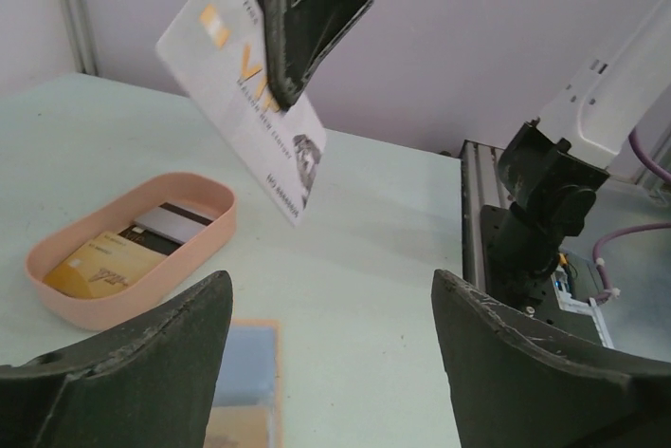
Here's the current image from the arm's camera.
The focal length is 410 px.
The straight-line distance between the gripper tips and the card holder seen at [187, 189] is 346 millimeters.
